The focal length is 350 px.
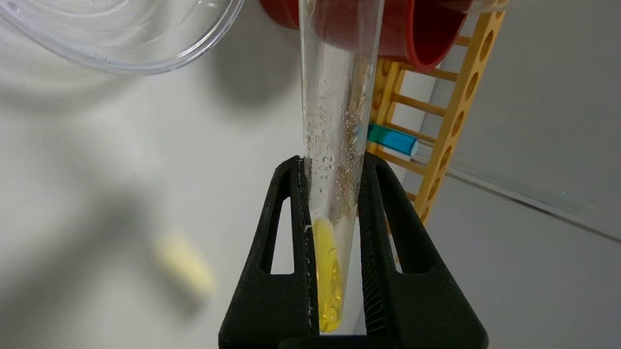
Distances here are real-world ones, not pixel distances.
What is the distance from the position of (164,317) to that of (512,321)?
47.6 cm

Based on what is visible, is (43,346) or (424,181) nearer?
(43,346)

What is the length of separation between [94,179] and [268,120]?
0.111 metres

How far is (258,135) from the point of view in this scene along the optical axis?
227mm

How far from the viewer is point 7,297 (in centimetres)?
13.7

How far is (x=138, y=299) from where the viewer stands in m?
0.195

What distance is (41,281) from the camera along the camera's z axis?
0.478 feet

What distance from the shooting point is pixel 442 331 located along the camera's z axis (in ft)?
0.246

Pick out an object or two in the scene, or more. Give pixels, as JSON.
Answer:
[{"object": "clear glass container", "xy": [112, 33]}]

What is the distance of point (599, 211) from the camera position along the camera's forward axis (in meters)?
0.403

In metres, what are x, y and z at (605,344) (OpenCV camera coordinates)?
(0.359, 0.208, 0.428)

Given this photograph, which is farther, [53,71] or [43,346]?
[43,346]

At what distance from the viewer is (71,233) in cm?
14.9

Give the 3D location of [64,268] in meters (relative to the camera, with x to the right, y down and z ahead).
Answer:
(-0.110, 0.042, 0.152)

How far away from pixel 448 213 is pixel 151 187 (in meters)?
0.438

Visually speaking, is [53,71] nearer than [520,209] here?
Yes

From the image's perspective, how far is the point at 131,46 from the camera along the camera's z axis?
0.140m

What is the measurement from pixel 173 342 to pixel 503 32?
1.544ft
